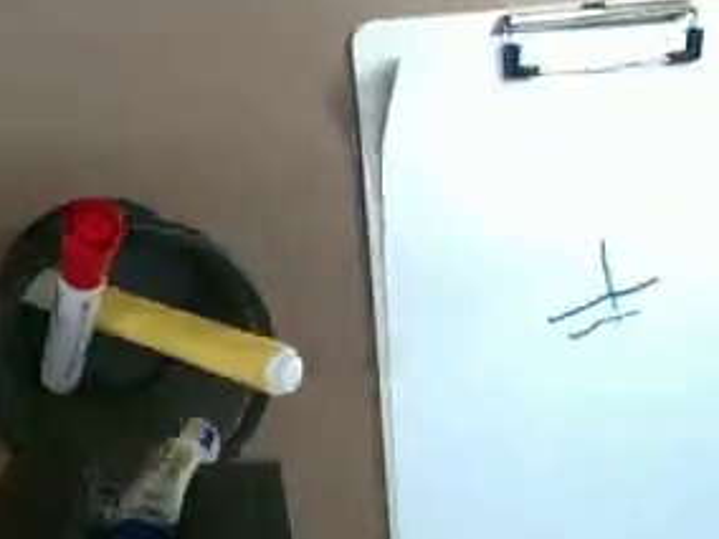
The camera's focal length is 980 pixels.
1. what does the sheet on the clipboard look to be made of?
It looks like paper.
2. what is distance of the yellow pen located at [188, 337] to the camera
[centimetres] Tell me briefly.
Around 30.8 centimeters.
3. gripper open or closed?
It looks at least partly open, with a gap between the dark jaws.
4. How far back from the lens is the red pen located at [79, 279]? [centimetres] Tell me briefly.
Around 27.0 centimeters.
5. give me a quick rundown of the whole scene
On a brownish surface there's a round dark container on the left with a red-capped marker and a yellow marker in or across it. On the right is a clipboard with white paper that has a few dark strokes drawn on it. Dark gripper parts show at the bottom left near another pale, pen-like object.
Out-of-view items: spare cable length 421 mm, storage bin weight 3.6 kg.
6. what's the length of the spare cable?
The spare cable is 421 mm long.
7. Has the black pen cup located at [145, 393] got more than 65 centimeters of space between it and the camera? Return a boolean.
false
